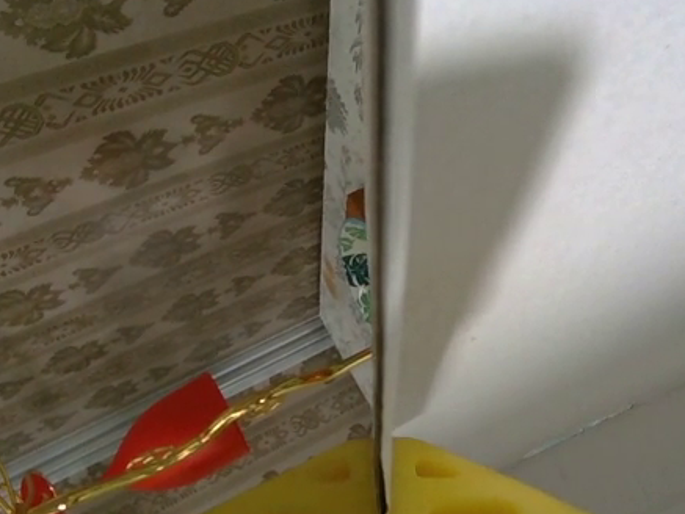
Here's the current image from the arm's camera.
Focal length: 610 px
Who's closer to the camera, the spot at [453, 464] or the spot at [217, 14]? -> That's the spot at [453, 464].
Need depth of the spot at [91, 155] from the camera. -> Maybe 45.1 cm.
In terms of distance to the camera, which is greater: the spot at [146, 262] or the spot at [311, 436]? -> The spot at [311, 436] is the more distant one.
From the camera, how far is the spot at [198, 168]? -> Looks like 52.0 cm.
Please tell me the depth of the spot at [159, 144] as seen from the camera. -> The depth is 47.3 cm.
